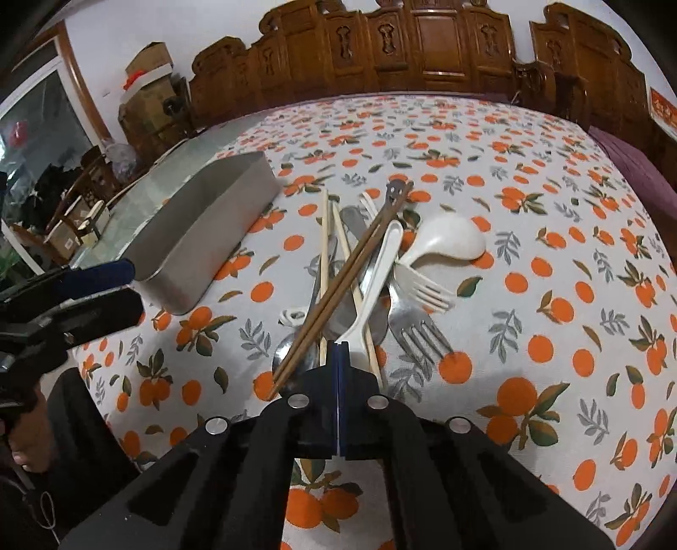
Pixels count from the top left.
**Question:** Roughly how far is the point at x=522, y=420 from the point at x=242, y=163 in the actual scene? Tell me briefly.
**Answer:** approx 0.394 meters

**Question:** Range to the point at x=426, y=339? Tell me briefly.
**Answer:** 0.153 meters, roughly.

**Question:** How far is the point at x=242, y=163 from me, looking through this camera? Answer in a sentence.
**Answer:** The point at x=242, y=163 sits about 0.309 meters away.

**Question:** Tell me the distance from the viewpoint to the point at x=540, y=346. Tell me briefly.
**Answer:** Roughly 0.127 meters from the viewpoint.

**Question:** Seen from the camera, which is farther off, the point at x=346, y=435 or the point at x=522, y=420? Answer in a sentence.
**Answer:** The point at x=522, y=420 is more distant.

